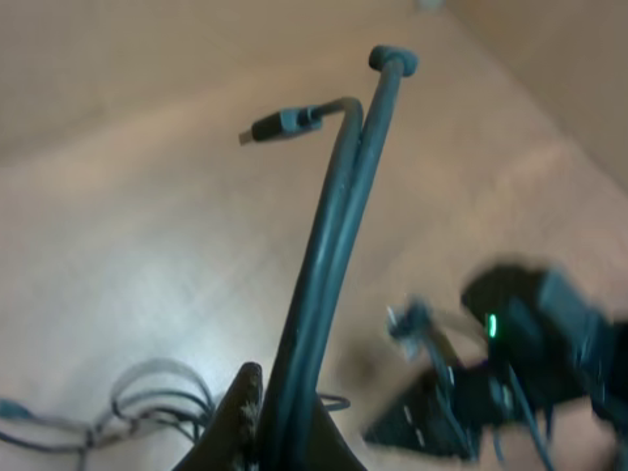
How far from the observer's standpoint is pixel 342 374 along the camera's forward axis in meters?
0.51

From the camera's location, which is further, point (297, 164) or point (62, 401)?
point (297, 164)

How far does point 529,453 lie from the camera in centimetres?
54.7

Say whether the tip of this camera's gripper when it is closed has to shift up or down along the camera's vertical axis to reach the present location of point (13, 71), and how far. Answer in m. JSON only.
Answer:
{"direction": "up", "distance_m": 0.197}

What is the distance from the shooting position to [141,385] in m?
0.42

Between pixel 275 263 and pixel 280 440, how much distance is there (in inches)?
18.42

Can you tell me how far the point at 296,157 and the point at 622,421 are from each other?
461mm

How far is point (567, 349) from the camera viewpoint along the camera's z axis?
306 mm

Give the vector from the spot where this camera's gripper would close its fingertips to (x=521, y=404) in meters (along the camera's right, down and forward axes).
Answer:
(0.170, 0.099, 0.249)

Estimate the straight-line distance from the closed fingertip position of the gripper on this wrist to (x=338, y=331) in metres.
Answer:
0.44

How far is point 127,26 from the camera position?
0.45 metres

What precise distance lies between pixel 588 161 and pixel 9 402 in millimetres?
989

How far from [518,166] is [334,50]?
1.263 feet

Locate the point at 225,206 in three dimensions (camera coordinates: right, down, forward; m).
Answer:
(-0.115, -0.038, 0.546)

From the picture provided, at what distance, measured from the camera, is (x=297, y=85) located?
681mm

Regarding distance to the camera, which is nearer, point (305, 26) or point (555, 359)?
point (555, 359)

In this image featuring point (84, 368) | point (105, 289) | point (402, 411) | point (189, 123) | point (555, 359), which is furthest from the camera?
point (189, 123)

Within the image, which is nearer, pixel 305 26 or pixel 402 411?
pixel 402 411

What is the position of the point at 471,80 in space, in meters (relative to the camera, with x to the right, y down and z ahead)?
(0.302, -0.299, 0.844)

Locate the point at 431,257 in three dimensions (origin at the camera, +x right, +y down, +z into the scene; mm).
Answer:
(167, 31, 626)

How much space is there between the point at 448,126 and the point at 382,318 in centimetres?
39.0

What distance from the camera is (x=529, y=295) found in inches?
12.10

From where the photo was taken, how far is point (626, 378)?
29.3 centimetres

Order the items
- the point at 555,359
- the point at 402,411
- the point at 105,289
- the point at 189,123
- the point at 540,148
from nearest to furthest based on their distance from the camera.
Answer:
the point at 555,359 → the point at 402,411 → the point at 105,289 → the point at 189,123 → the point at 540,148

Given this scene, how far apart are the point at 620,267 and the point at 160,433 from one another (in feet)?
2.52

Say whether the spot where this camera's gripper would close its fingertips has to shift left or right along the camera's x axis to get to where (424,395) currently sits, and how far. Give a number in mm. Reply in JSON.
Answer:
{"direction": "right", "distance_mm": 101}

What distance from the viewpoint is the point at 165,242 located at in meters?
0.50
